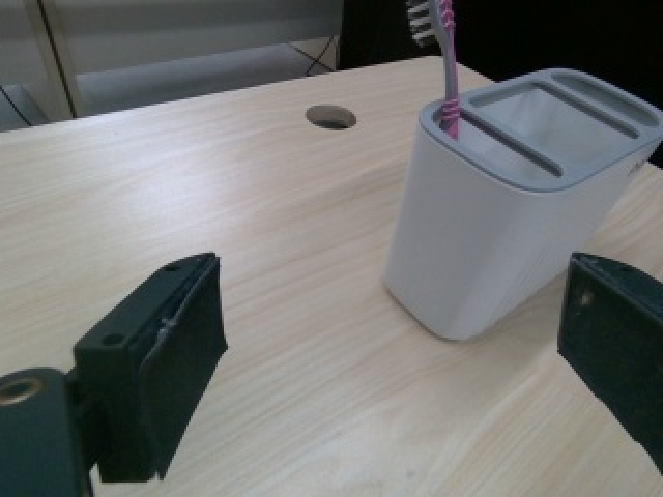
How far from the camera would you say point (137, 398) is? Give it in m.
Approximately 0.065 meters.
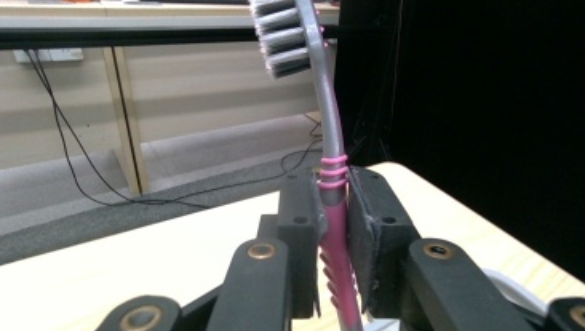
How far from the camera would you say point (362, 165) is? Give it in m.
Approximately 1.616 meters.
